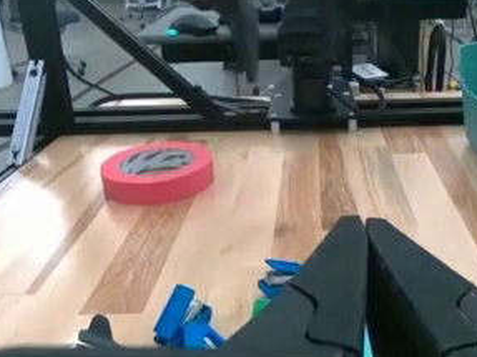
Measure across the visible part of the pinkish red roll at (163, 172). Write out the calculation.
Actual size: about 11.1 cm
Edge pixels: (102, 179), (211, 167)
Size in the image = sqrt((211 - 102)^2 + (179 - 167)^2) = 110 px
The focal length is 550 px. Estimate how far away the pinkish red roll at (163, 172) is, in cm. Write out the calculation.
Depth = focal length * actual size / size in the image = 550 * 11.1 / 110 = 55.5 cm
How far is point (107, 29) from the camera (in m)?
0.70
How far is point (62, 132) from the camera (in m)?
0.76
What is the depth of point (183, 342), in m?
0.32
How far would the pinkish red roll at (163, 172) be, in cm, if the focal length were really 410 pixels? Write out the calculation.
Depth = focal length * actual size / size in the image = 410 * 11.1 / 110 = 41.4 cm
